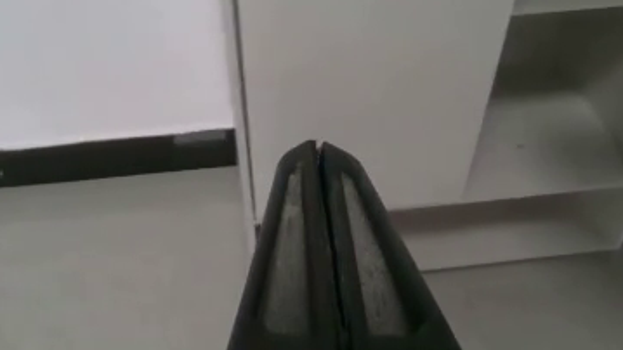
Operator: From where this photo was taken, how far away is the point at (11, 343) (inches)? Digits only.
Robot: 27.4
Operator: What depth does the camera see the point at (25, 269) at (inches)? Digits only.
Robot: 30.6
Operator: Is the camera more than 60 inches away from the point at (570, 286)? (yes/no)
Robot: no
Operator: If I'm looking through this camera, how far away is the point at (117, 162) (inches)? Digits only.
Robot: 35.1
